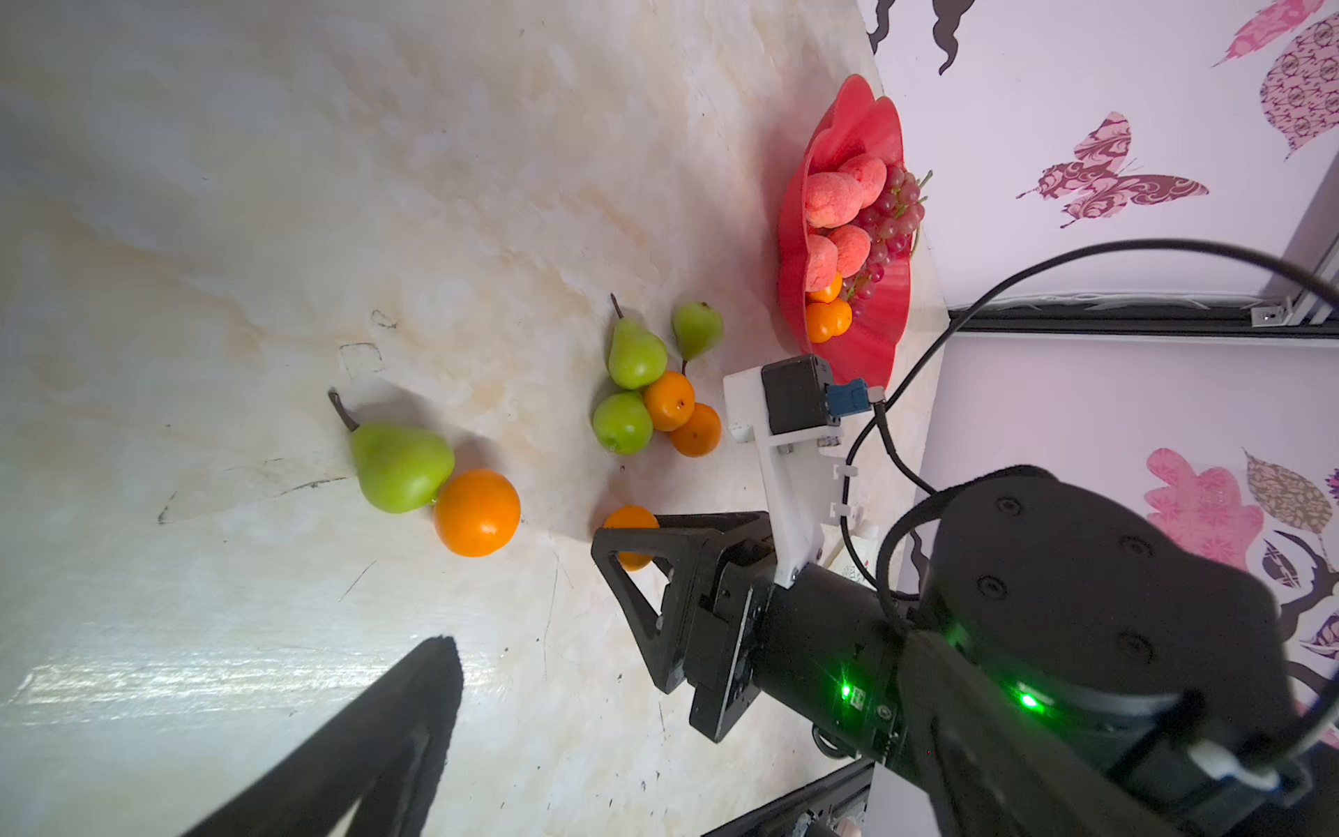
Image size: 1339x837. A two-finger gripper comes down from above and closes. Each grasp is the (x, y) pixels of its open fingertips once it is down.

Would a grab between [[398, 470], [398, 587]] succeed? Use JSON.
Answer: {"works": false, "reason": "finger_hits_object"}

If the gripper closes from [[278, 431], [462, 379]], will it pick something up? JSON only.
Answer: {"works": false, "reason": "slips"}

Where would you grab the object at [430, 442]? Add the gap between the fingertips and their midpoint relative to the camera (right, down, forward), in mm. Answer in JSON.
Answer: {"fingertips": [[349, 531], [436, 401]], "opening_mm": 52, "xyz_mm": [-106, 23, 176]}

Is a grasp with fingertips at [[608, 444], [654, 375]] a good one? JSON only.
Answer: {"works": false, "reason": "too_narrow"}

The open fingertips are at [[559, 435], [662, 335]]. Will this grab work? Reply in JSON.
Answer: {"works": true}

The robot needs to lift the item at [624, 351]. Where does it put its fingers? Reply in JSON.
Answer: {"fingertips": [[585, 472], [672, 352]]}

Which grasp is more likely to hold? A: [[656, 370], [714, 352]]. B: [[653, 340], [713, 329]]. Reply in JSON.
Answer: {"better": "B", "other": "slips"}

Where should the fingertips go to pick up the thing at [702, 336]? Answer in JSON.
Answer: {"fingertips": [[681, 269], [691, 391]]}

